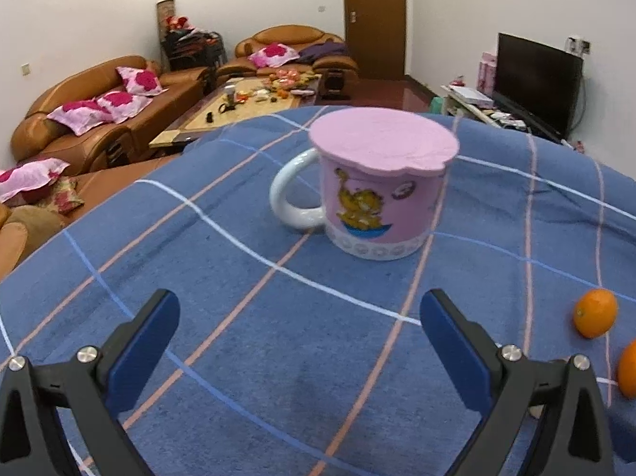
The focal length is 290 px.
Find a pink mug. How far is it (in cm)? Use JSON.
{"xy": [384, 161], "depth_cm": 15.5}
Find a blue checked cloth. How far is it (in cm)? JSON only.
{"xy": [287, 376], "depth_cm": 13.5}
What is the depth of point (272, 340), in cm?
15.3
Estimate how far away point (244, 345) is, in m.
0.150
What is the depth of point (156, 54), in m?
3.407
